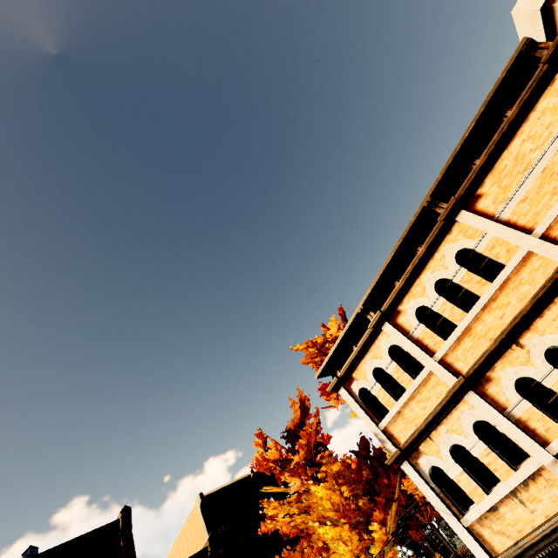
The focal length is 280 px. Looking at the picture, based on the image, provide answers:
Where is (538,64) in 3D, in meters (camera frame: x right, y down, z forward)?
(6.28, -5.20, 6.75)

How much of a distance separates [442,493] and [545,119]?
9929 millimetres

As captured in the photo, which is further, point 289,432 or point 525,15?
point 289,432

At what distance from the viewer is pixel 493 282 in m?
7.10

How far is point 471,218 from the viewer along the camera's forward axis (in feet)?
24.6

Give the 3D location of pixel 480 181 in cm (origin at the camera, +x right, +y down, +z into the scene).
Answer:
(543, -262, 751)

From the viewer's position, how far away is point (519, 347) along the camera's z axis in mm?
6695

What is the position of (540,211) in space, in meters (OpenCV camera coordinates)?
(6.17, -1.59, 6.57)

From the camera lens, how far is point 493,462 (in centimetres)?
690

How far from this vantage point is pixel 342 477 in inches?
366

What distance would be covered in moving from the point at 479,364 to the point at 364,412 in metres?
3.95

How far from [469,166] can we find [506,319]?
4204mm

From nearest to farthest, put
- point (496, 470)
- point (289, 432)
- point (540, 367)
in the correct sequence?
point (540, 367), point (496, 470), point (289, 432)

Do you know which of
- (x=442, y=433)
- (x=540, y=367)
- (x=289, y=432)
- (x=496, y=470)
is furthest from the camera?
(x=289, y=432)

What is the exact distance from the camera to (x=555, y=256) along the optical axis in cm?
622

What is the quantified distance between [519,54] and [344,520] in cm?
1326

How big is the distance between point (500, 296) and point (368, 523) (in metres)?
8.24

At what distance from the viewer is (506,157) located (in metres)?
7.13

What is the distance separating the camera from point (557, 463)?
19.6 feet

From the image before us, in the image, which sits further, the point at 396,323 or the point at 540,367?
the point at 396,323

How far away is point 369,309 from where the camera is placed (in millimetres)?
9461

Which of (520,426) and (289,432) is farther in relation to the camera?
(289,432)

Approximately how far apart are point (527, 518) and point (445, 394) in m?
2.89
